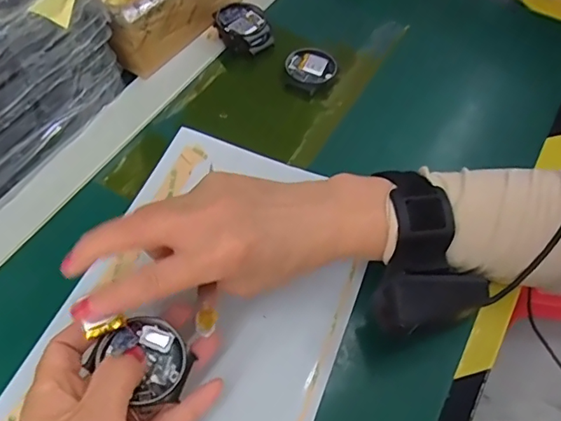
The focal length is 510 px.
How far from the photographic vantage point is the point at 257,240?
26.1cm

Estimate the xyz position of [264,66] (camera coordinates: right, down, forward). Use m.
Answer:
(-0.014, -0.126, 0.449)

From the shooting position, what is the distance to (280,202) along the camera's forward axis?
0.936 feet

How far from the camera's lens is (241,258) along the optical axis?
0.258m

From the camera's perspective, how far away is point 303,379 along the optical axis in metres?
0.325

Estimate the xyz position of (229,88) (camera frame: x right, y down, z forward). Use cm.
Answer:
(-4.6, -11.0, 45.8)

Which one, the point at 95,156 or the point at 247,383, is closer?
the point at 247,383

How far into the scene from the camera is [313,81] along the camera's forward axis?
43.9 cm

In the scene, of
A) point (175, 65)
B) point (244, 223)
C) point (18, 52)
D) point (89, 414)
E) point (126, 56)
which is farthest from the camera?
point (175, 65)

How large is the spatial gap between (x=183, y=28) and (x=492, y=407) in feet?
3.221

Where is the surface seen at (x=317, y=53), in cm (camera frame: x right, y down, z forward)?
(3.2, -13.8, 44.9)

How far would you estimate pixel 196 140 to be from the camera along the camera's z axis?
39.6 centimetres

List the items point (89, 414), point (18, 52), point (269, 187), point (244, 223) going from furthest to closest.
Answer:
1. point (18, 52)
2. point (269, 187)
3. point (244, 223)
4. point (89, 414)

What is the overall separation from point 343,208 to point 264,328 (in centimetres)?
9.6

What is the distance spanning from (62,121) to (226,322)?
0.204 m

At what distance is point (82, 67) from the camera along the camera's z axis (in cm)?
38.4

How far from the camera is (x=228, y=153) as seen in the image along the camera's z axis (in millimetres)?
395

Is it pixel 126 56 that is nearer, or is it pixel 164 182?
pixel 164 182

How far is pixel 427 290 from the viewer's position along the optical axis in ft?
0.977

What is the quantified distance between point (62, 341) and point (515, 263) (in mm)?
264

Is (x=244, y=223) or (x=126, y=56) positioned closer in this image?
(x=244, y=223)

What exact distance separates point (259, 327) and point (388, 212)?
11.0 cm

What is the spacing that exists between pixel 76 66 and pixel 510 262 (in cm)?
33.1
